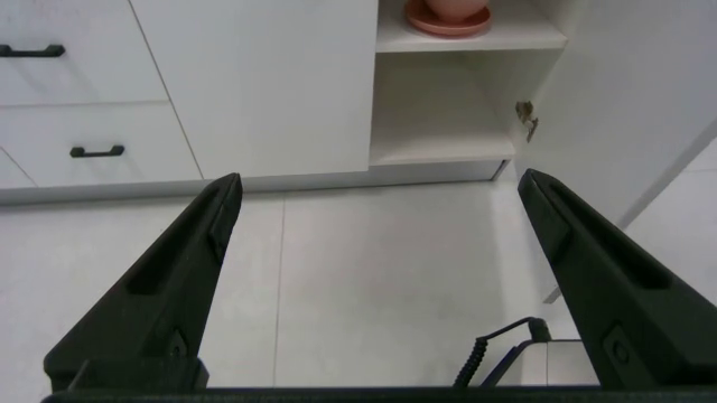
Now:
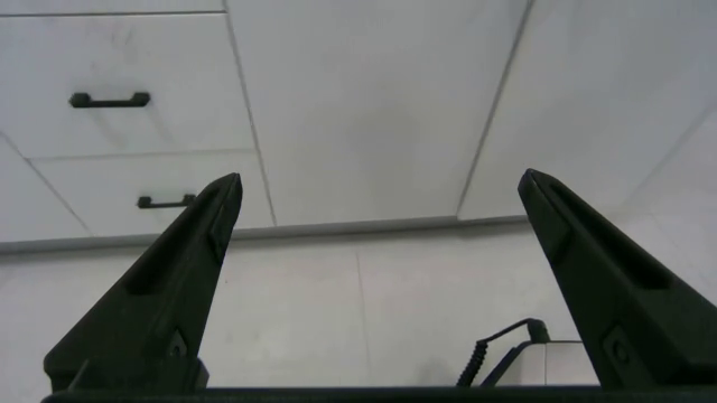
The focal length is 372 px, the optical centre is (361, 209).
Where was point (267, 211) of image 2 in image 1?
[192, 164]
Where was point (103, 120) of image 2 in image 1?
[27, 70]
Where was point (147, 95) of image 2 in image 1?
[61, 47]
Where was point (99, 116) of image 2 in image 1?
[21, 66]
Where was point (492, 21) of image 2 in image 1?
out of view
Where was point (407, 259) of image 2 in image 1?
[327, 216]
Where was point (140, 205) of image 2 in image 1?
[73, 154]
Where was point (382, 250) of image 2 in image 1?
[305, 208]
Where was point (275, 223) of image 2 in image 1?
[202, 176]
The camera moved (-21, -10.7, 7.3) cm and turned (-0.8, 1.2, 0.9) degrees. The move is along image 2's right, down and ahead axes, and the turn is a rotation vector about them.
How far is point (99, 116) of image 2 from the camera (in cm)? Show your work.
Match in image 1: (21, 66)
Lens distortion: small
Without the rotation = (21, 66) rotated by (0.8, -1.2, -0.9) degrees = (2, 63)
Parallax in x = 2 - 99 = -97 px
Pixels from centre = 2 - 361 = -359 px
Depth = (focal length * move right - pixels from centre * move ahead) / parallax = (372 * (-21) - (-359) * 7.3) / (-97) = (-7812 - (-2620.7)) / (-97) = -5191.3 / (-97) = 53.5 cm
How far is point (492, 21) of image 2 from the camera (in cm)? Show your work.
Match in image 1: out of view, so can't triangulate
Depth by eye ≈ 50.0 cm
